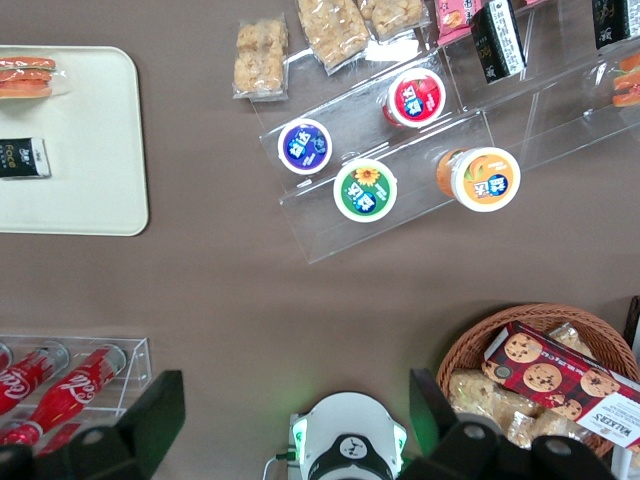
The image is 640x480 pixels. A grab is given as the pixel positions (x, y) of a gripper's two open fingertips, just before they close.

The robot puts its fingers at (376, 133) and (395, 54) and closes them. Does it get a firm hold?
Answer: No

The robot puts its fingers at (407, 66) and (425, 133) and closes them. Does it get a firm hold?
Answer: Yes

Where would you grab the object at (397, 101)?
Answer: [[392, 70], [430, 132]]

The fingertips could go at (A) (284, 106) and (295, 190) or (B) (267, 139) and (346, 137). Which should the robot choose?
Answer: A

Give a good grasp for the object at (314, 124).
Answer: [[303, 181], [310, 111]]

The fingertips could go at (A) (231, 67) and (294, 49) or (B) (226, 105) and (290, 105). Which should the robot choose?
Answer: A

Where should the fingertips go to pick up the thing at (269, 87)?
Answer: [[231, 58], [295, 60]]

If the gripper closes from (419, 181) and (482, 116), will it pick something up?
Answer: No

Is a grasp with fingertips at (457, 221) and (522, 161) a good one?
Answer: Yes

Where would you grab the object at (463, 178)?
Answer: [[464, 217], [487, 136]]

